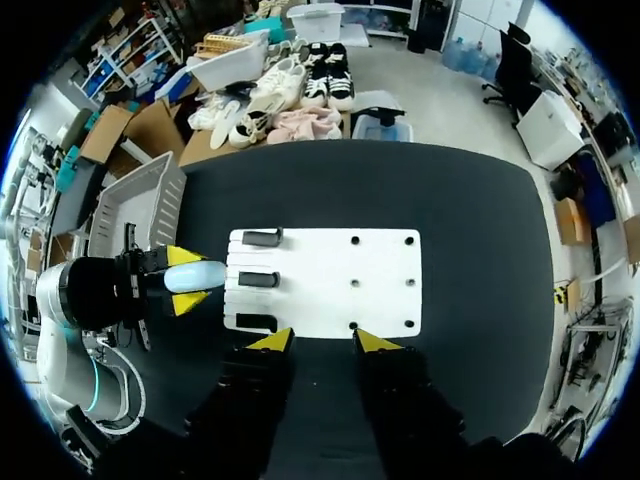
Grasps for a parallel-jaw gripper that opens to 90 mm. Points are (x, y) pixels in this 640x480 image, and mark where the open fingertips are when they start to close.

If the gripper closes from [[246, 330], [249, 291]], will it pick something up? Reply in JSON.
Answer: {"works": false, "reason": "misses"}

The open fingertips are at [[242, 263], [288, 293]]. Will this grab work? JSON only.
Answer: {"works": true}

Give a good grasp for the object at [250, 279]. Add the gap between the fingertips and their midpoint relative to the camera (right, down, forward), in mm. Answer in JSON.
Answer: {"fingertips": [[263, 294], [264, 266]], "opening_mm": 41, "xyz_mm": [-89, 42, 297]}

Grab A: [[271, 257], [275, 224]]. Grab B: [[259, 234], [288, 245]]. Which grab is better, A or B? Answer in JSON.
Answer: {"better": "A", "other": "finger_hits_object"}

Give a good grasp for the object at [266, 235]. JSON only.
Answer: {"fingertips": [[266, 254], [267, 227]]}

